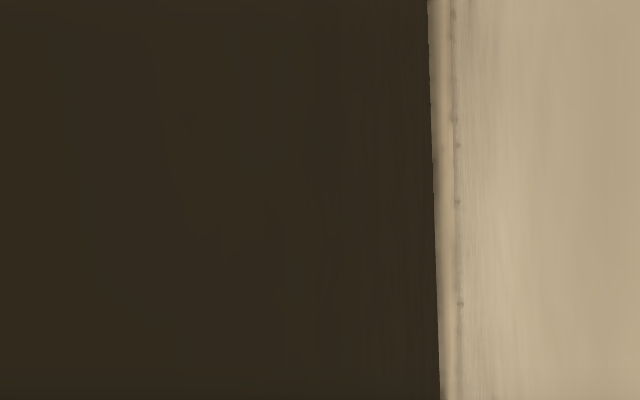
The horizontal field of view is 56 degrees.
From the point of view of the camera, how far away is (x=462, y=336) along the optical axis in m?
2.066

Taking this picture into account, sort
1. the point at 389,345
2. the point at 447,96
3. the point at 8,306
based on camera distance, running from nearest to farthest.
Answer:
the point at 8,306 < the point at 389,345 < the point at 447,96

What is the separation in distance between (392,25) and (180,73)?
61.3 centimetres

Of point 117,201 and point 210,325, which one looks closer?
point 117,201

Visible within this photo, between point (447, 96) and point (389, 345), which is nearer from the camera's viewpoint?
point (389, 345)

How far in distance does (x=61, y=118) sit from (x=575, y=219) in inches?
7.33

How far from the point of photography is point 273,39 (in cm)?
20.0

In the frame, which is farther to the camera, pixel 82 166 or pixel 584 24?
pixel 584 24

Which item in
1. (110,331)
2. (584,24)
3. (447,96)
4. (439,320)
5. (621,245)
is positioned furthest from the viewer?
(439,320)

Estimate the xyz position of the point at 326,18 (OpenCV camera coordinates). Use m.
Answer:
(0.003, -0.088, 0.294)

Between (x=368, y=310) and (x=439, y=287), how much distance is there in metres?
2.810

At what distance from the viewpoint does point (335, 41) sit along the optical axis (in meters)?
0.318

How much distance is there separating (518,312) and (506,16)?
0.675 feet

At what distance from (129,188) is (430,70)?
9.356ft

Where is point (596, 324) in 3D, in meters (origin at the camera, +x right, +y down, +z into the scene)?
(0.088, 0.040, 0.193)

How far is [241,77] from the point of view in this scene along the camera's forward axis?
0.167 m

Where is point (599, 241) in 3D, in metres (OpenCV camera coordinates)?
(0.086, 0.013, 0.186)

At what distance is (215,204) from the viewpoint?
5.71 inches

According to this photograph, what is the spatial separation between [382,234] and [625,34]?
380 mm

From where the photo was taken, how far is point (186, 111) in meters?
0.130

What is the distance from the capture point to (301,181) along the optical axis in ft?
0.765

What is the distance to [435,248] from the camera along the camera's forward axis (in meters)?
3.085

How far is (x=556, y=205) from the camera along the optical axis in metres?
0.256
